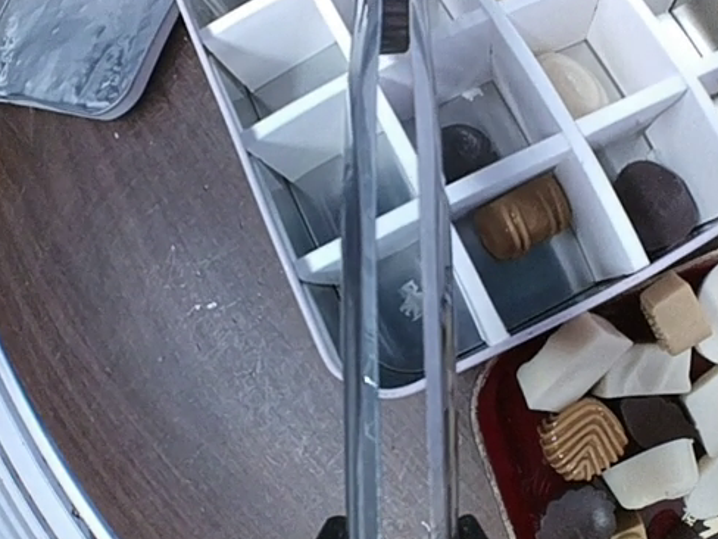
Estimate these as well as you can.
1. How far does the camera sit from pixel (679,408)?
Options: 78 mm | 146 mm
146 mm
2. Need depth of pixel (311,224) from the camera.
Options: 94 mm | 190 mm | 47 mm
190 mm
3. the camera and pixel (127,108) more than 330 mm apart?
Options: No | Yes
No
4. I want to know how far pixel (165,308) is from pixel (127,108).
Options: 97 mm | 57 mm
97 mm
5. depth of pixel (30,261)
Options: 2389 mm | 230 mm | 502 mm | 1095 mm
230 mm
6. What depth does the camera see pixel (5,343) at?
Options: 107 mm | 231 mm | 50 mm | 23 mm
231 mm
